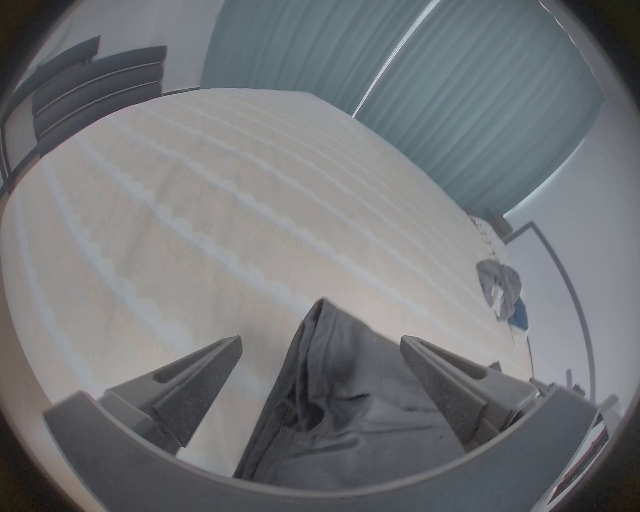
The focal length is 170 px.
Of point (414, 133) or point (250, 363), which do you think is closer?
point (250, 363)

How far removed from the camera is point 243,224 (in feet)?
0.575

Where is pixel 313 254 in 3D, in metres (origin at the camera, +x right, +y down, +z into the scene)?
(-0.006, -0.002, 0.198)

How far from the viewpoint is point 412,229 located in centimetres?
36.7

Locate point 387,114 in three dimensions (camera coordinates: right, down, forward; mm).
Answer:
(531, -1096, 1045)

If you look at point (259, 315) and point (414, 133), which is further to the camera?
point (414, 133)

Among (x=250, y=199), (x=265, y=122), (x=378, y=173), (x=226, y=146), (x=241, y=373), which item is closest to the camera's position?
(x=241, y=373)

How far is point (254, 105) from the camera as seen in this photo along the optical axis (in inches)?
15.01

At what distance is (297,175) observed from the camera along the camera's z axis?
0.869 feet

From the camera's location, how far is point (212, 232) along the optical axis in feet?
0.504

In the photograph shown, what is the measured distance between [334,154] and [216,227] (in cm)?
34.8

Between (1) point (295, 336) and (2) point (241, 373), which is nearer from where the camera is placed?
(2) point (241, 373)

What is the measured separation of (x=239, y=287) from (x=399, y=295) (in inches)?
8.17

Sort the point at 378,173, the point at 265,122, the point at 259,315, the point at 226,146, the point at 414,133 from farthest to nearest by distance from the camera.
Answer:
the point at 414,133, the point at 378,173, the point at 265,122, the point at 226,146, the point at 259,315

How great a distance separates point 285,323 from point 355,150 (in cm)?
53.7

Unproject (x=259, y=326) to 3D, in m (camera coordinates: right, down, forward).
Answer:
(-0.049, 0.058, 0.133)

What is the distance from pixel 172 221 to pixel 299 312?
0.155 meters

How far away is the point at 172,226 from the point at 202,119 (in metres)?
0.279

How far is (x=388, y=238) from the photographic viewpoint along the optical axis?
29.2 cm

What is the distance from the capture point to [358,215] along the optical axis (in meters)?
0.284

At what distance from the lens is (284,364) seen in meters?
0.125

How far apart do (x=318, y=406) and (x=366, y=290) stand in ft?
0.450

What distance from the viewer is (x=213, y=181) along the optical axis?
185mm
